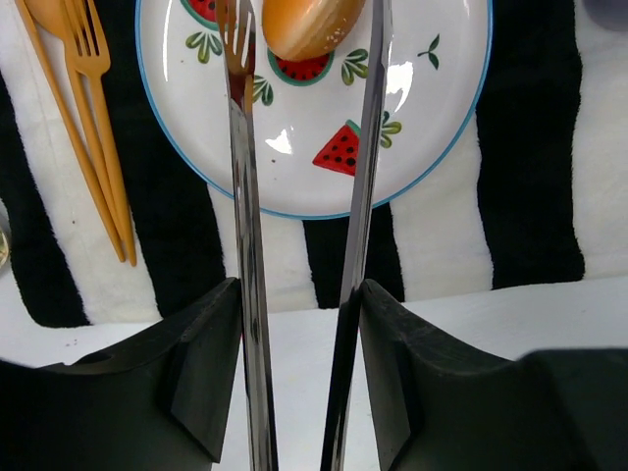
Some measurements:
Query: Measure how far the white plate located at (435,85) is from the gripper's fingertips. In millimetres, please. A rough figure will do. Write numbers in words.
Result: one hundred fifty-six millimetres
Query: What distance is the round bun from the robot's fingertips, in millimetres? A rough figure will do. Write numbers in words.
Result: one hundred thirty-six millimetres
